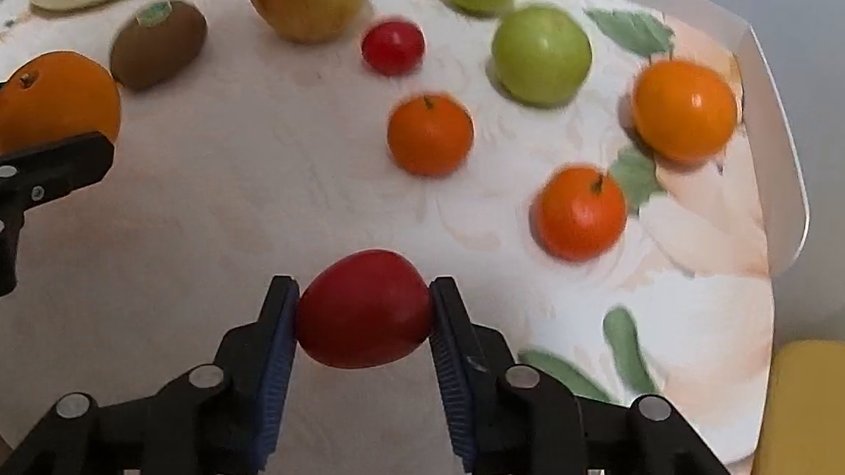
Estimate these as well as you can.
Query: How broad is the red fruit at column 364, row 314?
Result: 0.034 m
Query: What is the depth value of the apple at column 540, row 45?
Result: 0.191 m
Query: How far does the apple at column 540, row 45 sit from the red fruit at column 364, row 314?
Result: 0.152 m
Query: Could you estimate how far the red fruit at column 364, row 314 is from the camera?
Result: 0.105 m
